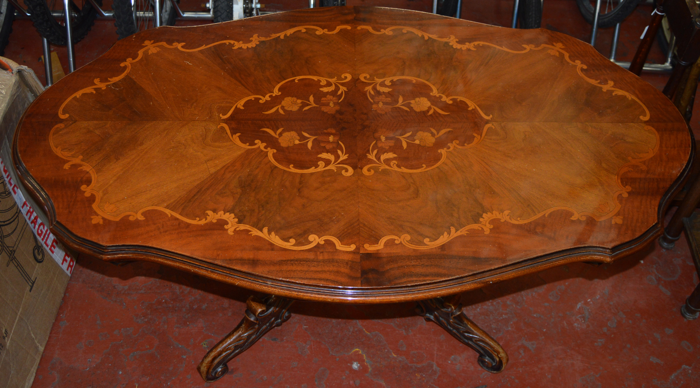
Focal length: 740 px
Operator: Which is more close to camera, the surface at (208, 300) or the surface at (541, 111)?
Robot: Depth-wise, of the surface at (208, 300) and the surface at (541, 111), the nearer is the surface at (541, 111).
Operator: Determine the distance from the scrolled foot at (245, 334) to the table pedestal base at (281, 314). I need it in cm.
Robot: Between the scrolled foot at (245, 334) and the table pedestal base at (281, 314), the distance is 9 centimetres.
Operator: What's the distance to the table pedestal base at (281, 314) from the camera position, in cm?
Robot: The camera sees the table pedestal base at (281, 314) at a depth of 151 centimetres.
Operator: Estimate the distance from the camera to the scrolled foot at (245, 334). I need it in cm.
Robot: From the look of it, the scrolled foot at (245, 334) is 146 centimetres from the camera.
